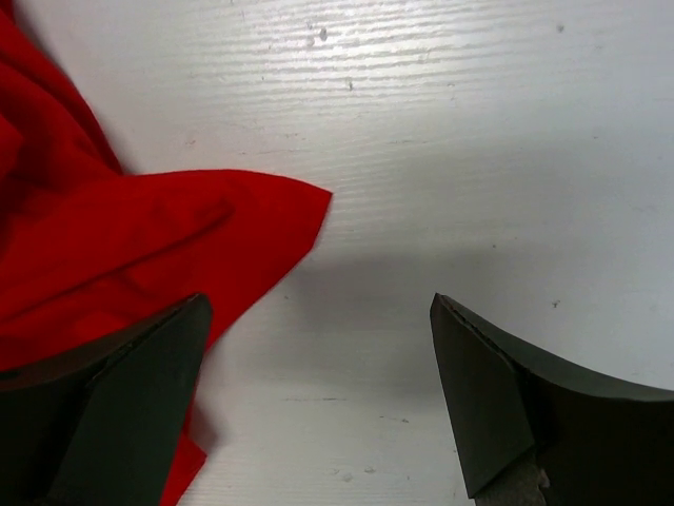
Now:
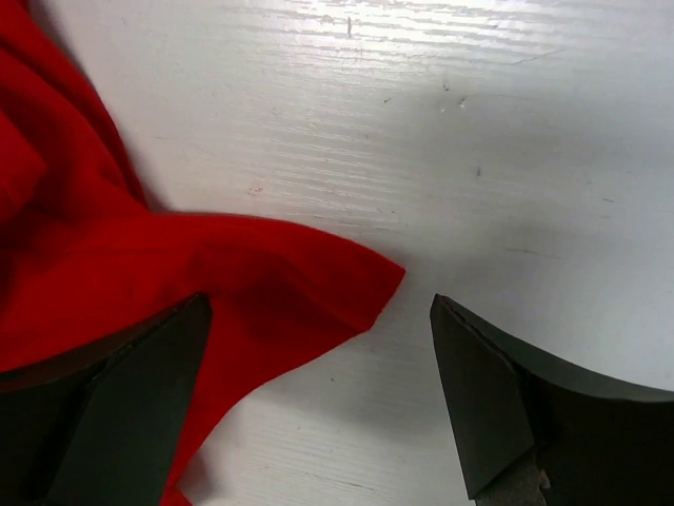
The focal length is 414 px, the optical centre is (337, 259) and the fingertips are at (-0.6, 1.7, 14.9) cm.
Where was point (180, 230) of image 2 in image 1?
[154, 187]
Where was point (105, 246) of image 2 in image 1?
[88, 208]
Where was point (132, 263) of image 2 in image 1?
[110, 218]
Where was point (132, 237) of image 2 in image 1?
[108, 196]
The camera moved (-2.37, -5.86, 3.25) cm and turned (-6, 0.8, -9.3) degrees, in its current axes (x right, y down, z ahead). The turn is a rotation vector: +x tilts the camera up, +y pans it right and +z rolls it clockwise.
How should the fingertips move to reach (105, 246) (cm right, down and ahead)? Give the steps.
In image 1: (88, 208)
Lens distortion: small
Without the rotation = (88, 208) rotated by (6, -0.8, 9.3) degrees = (89, 121)
Parallax in y = 121 - 246 = -125 px
Pixels from centre = 121 - 259 = -138 px
Depth = (focal length * move down - pixels from centre * move ahead) / parallax = (414 * (-5.86) - (-138) * 3.25) / (-125) = (-2426.04 - (-448.5)) / (-125) = -1977.54 / (-125) = 15.8 cm
Right of the camera = (x - centre x) * depth / focal length = (105 - 337) * 15.8 / 414 = -8.9 cm
Down from the camera = (y - centre y) * depth / focal length = (246 - 259) * 15.8 / 414 = -0.5 cm
From the fingertips = (right, down, depth) - fingertips = (-8.9, -0.5, 15.8) - (-0.6, 1.7, 14.9) = (-8.3, -2.2, 0.9) cm
Is that point where the fingertips would close? no
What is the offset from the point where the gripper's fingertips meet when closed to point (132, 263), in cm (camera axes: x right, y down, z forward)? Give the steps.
In image 1: (110, 218)
Lens distortion: small
Without the rotation = (110, 218) rotated by (6, -0.8, 9.3) degrees = (111, 135)
Parallax in y = 135 - 263 = -128 px
Pixels from centre = 135 - 259 = -124 px
Depth = (focal length * move down - pixels from centre * move ahead) / parallax = (414 * (-5.86) - (-124) * 3.25) / (-128) = (-2426.04 - (-403)) / (-128) = -2023.04 / (-128) = 15.8 cm
Right of the camera = (x - centre x) * depth / focal length = (132 - 337) * 15.8 / 414 = -7.8 cm
Down from the camera = (y - centre y) * depth / focal length = (263 - 259) * 15.8 / 414 = 0.2 cm
From the fingertips = (right, down, depth) - fingertips = (-7.8, 0.2, 15.8) - (-0.6, 1.7, 14.9) = (-7.2, -1.5, 0.9) cm
Is that point where the fingertips would close? no
